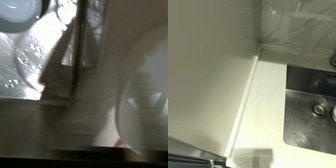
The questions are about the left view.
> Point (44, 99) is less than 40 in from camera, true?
yes
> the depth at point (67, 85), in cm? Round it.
Point (67, 85) sits about 37 cm away.
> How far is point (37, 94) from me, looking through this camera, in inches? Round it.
Close to 15 in.
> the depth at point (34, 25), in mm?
318 mm, roughly.
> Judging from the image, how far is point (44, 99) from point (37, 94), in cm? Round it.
Just about 2 cm.
